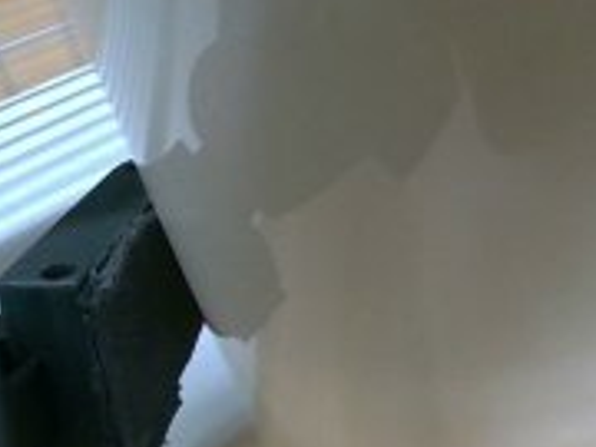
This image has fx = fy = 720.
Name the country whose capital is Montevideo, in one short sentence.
Montevideo is the capital of Uruguay.

Distance from camera: which is greater, the spot @ (504, 173) or the point at (87, 163)?
point at (87, 163)

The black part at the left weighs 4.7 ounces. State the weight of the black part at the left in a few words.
4.7 ounces

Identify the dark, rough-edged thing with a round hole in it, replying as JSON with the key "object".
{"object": "gripper finger"}

Range to the point at (584, 226), in mm? Just the number.
47

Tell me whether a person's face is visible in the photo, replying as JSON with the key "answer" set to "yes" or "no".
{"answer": "no"}

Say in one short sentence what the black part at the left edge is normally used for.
It is normally used to grip and hold objects.

Now find how far the spot @ (504, 173) is from the point at (127, 266). Use mm. Just the number.
49

Judging from the image, how far is the point at (87, 163) from the point at (584, 226), in mm? Just the number.
229

